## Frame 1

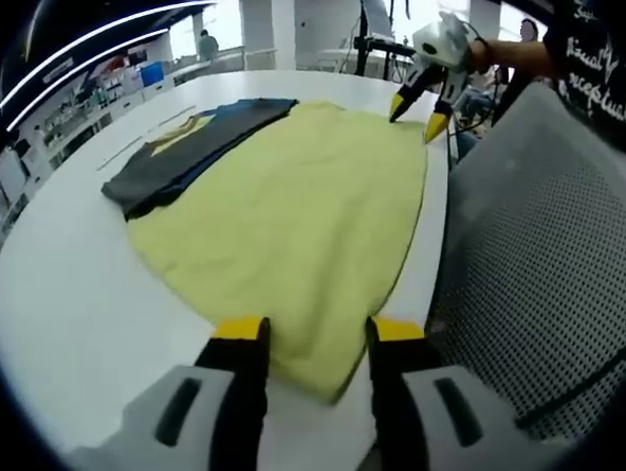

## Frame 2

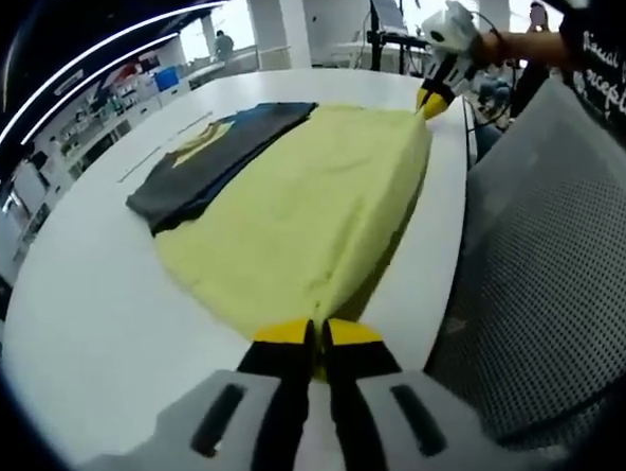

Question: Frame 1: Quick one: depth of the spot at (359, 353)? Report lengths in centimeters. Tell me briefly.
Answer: Estimated at 11.6 cm.

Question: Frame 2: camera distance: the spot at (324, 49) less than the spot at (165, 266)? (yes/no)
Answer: No.

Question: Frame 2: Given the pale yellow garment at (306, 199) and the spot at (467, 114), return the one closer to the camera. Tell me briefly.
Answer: It's the pale yellow garment at (306, 199).

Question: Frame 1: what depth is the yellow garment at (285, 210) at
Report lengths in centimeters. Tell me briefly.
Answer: Close to 18.7 cm.

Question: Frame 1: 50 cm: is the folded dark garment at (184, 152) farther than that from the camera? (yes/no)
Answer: No.

